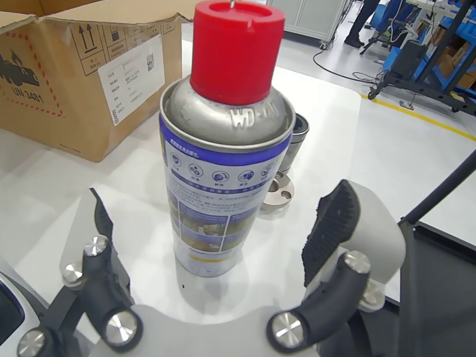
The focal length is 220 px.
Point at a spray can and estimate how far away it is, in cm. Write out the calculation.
Pixel: (227, 126)
Endpoints: (161, 143), (292, 131)
Size in the image = sqrt((292 - 161)**2 + (143 - 131)**2) = 132 px
Real size ~ 5.8 cm
Distance from the camera = focal length * real size / size in the image = 220 * 5.8 / 132 = 9.7 cm
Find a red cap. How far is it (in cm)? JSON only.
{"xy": [237, 40], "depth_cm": 7.1}
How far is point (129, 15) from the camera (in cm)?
15.4
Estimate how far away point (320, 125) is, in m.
0.372
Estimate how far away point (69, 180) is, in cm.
26.3
